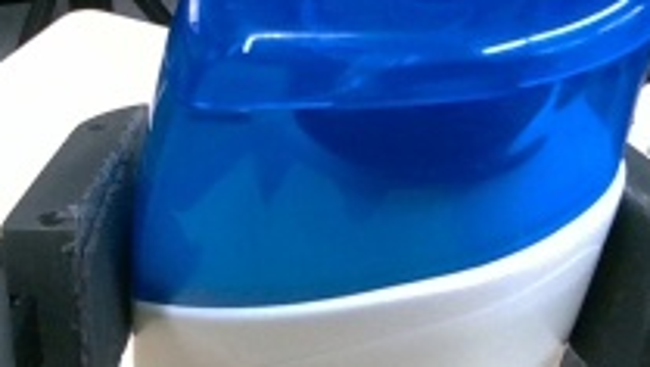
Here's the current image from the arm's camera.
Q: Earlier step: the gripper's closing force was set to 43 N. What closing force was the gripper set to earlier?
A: The gripper's closing force was set to 43 N.
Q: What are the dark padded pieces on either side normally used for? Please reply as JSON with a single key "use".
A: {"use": "gripping and holding objects"}
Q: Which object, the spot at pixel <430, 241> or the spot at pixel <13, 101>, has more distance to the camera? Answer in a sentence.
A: I think the spot at pixel <13, 101>.
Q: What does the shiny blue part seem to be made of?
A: Translucent plastic
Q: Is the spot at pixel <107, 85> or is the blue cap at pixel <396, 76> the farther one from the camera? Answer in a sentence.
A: The spot at pixel <107, 85> is farther.
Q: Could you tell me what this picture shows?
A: A close-up of a blue and white object, glossy and see-through on top, sits between two dark gripper jaws with a white surface behind it.
